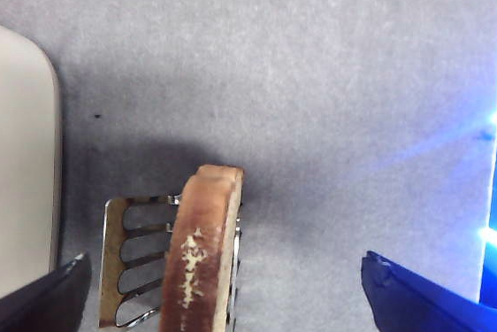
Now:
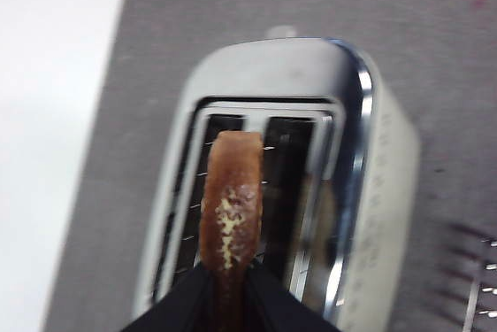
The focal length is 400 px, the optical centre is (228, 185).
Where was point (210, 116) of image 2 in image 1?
out of view
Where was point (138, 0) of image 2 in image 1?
out of view
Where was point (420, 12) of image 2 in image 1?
out of view
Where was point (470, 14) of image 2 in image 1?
out of view
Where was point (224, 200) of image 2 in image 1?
moved
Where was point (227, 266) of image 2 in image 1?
moved
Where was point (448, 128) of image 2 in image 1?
[102, 59]
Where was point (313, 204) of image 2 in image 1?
out of view
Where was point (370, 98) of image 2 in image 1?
out of view
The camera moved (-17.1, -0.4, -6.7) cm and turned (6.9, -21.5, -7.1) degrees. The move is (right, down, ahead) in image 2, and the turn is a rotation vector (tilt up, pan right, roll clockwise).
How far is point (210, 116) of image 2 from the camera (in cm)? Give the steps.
Same point in image 1: out of view, so can't triangulate
Depth by eye ≈ 30.7 cm
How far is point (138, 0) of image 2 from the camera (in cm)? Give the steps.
Same point in image 1: out of view, so can't triangulate
Depth by eye ≈ 66.6 cm
